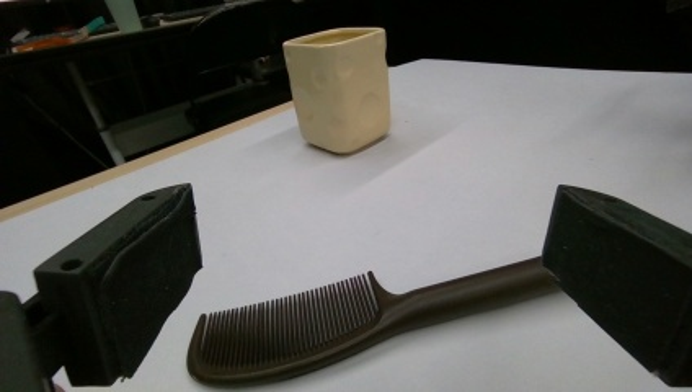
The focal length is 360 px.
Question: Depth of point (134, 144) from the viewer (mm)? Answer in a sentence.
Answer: Looking through the camera, point (134, 144) is about 1584 millimetres away.

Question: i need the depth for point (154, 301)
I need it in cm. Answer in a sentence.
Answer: Along the camera's viewing axis, point (154, 301) is 7.4 centimetres out.

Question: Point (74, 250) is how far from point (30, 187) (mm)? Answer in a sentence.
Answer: Taking depth into account, point (30, 187) and point (74, 250) are 1746 millimetres apart.

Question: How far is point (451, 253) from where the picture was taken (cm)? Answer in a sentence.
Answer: Seen from the camera, point (451, 253) lies at a depth of 22.8 centimetres.

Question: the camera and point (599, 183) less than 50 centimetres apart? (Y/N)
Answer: Y

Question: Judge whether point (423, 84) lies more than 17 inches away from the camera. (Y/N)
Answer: Y

